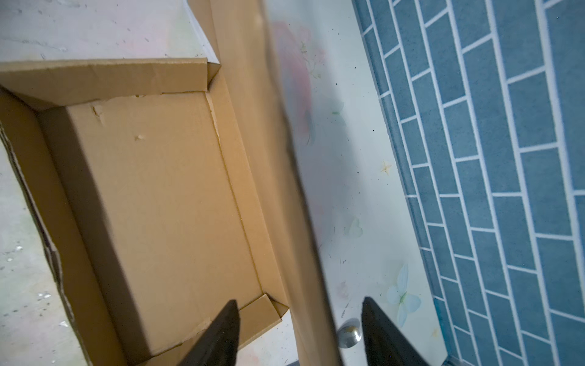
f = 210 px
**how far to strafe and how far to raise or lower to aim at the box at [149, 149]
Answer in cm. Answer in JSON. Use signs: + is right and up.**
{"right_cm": -16.6, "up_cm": 2.2}

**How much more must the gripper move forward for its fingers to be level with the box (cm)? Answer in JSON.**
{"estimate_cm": 16.9}

